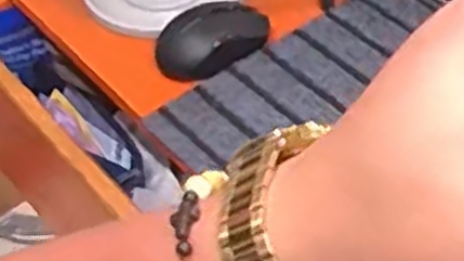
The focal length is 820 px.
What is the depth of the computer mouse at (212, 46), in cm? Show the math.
Opposite edges: (162, 74), (265, 15)
True size ≈ 9.8 cm
Size in the image = √((265 - 162)² + (74 - 15)²) = 119 px
Depth = focal length · true size / size in the image = 820 · 9.8 / 119 = 67.5 cm
